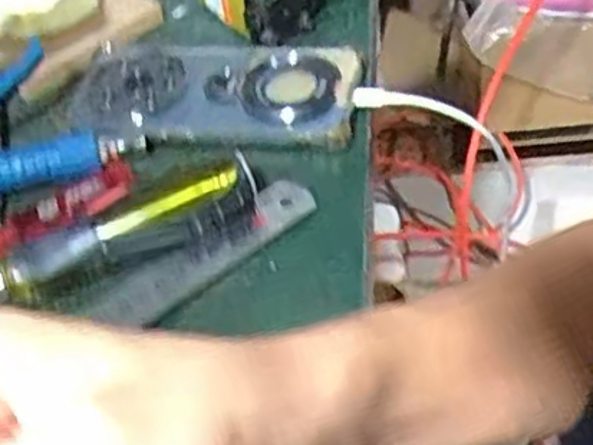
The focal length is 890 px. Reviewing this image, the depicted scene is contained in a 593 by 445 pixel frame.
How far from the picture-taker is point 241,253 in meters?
0.434

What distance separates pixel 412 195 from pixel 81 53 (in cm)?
106.5

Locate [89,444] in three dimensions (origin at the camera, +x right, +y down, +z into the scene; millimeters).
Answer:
(-44, 47, 191)

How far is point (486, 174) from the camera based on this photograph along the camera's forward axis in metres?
1.406

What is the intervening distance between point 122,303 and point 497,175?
108.1 centimetres

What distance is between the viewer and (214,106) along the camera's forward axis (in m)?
0.495

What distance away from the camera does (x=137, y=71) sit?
52.1 cm

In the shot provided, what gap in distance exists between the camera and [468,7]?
1.222 meters

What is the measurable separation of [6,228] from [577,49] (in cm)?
91.7

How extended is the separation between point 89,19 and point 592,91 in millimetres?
867

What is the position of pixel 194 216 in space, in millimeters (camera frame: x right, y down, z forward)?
(-50, -3, 435)

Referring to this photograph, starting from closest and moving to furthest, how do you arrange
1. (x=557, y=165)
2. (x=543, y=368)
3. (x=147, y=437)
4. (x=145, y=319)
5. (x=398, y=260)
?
(x=147, y=437)
(x=543, y=368)
(x=145, y=319)
(x=398, y=260)
(x=557, y=165)

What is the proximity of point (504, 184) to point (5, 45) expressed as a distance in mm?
1013

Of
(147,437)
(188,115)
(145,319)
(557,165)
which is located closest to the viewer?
(147,437)

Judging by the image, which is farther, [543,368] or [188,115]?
[188,115]

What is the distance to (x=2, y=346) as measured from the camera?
213 millimetres

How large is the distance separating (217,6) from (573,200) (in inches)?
40.24

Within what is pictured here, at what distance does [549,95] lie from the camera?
121.6 cm

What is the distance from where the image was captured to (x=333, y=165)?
0.470 metres

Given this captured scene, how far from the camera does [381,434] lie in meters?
0.264

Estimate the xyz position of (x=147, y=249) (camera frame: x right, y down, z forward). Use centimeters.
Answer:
(-7.2, 1.3, 43.0)

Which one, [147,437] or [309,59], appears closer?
[147,437]
